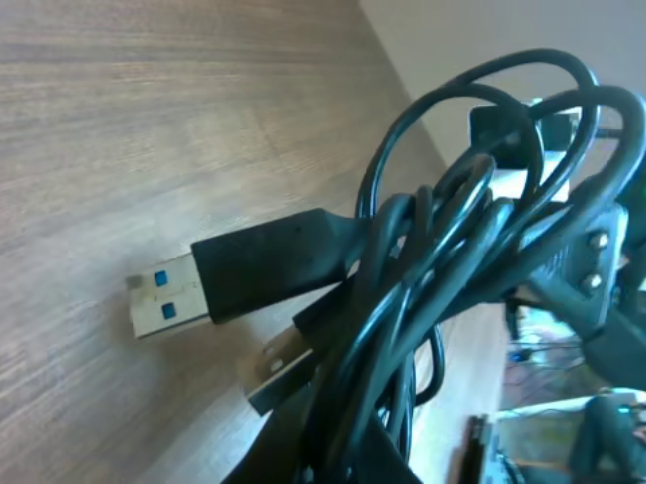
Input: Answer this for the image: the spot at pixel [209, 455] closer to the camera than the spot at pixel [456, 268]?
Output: No
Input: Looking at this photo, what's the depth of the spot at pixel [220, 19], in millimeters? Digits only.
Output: 426
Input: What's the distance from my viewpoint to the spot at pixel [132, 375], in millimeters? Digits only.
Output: 242
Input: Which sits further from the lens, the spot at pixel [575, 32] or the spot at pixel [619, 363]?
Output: spot at pixel [575, 32]
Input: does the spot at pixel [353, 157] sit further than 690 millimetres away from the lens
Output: No
